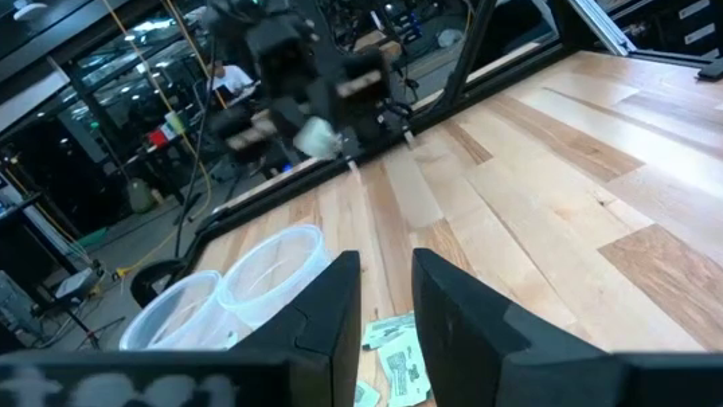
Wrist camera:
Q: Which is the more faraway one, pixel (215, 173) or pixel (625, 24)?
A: pixel (215, 173)
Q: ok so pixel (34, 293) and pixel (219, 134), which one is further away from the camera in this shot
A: pixel (34, 293)
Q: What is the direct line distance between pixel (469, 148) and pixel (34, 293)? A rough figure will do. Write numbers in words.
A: four thousand seventy-seven millimetres
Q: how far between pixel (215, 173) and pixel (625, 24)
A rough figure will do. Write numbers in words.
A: three thousand six hundred fifty-eight millimetres
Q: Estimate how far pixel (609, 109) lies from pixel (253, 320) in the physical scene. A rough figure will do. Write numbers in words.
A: four hundred forty-eight millimetres
